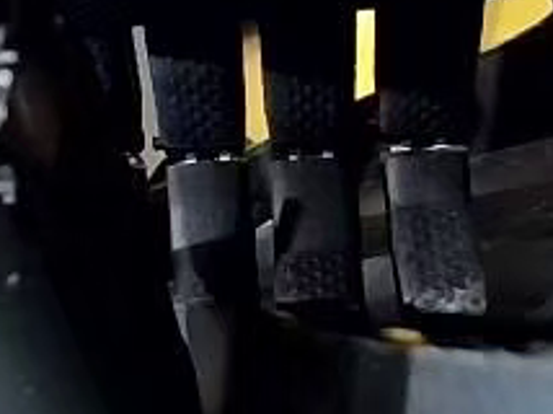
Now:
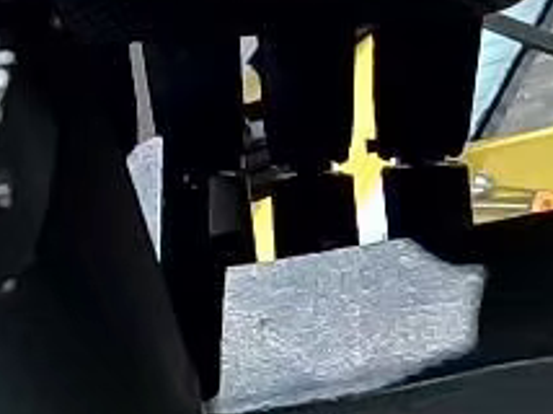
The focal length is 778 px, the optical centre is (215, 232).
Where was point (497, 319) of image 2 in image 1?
moved
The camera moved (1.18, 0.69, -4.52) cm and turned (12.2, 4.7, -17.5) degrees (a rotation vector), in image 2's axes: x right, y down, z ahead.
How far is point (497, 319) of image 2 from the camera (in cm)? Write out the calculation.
In image 1: it moved, so can't triangulate
Depth ≈ 9.8 cm
